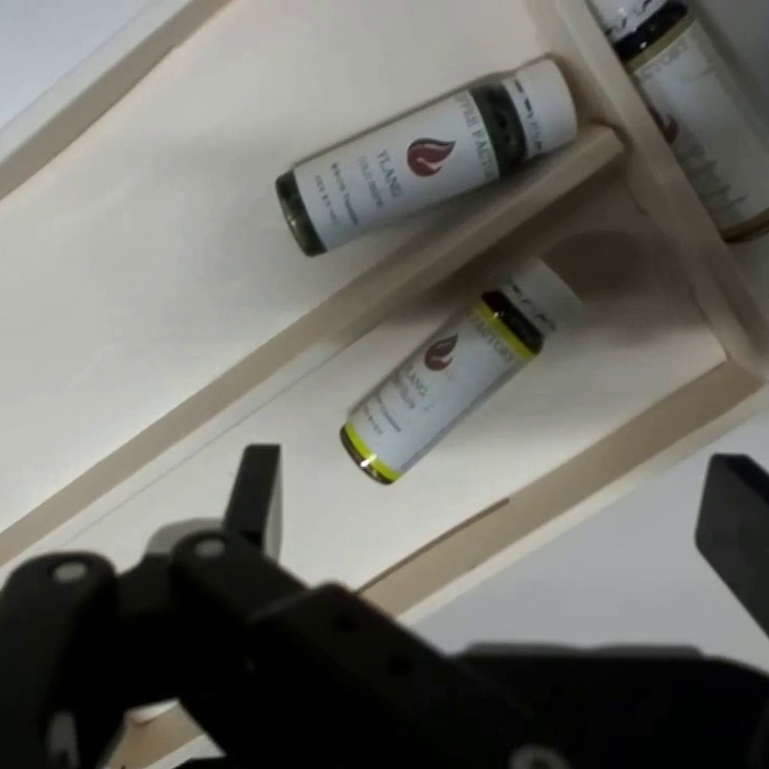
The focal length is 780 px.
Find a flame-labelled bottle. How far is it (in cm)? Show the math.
Pixel: (466, 140)
Endpoints: (285, 216), (570, 96)
Apparent size = sqrt((570 - 285)^2 + (216 - 96)^2) = 309 px
Real size ≈ 7.7 cm
Depth = focal length * real size / apparent size = 780 * 7.7 / 309 = 19.4 cm
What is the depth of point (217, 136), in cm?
21.7
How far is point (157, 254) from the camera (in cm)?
22.8
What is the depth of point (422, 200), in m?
0.200
